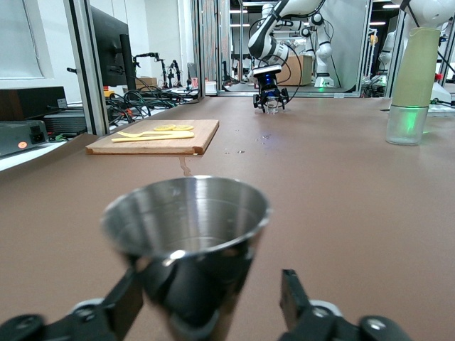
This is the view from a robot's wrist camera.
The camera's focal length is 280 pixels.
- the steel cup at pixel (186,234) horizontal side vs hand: left
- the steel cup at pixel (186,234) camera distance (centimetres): 16.2
